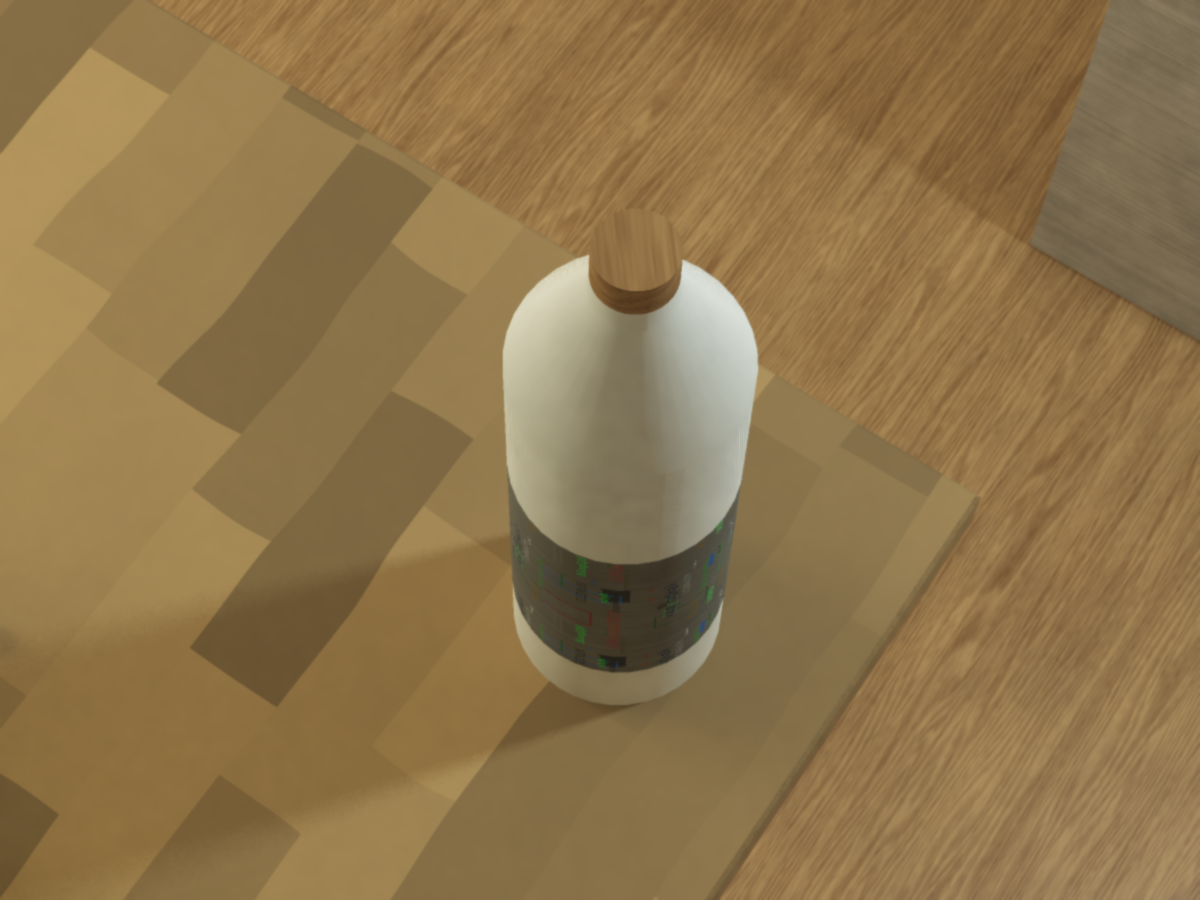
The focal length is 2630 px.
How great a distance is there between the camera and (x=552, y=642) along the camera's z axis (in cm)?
105.7

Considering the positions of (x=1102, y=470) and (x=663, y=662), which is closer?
(x=663, y=662)

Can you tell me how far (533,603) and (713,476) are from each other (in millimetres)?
150

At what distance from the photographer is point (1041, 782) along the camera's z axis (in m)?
2.063

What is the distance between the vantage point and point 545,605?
3.366 feet

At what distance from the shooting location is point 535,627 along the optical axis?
1.061 metres

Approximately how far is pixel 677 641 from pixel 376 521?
159mm

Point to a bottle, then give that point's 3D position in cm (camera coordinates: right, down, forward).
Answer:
(625,461), at (0.9, 0.4, 88.3)

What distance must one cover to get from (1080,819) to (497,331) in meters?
1.033

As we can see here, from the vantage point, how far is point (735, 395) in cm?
89.0

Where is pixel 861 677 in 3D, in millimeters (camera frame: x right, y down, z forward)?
(111, 96, 1111)

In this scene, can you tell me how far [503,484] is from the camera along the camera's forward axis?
113.9 cm

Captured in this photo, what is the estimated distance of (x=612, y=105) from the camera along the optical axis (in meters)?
2.318

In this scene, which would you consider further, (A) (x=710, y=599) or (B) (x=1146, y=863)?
(B) (x=1146, y=863)

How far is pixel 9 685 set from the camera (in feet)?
3.602

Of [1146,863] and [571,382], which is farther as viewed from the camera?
[1146,863]

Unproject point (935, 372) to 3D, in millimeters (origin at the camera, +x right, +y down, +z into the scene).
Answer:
(282, -65, 2212)

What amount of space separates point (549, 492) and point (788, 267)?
1352 mm
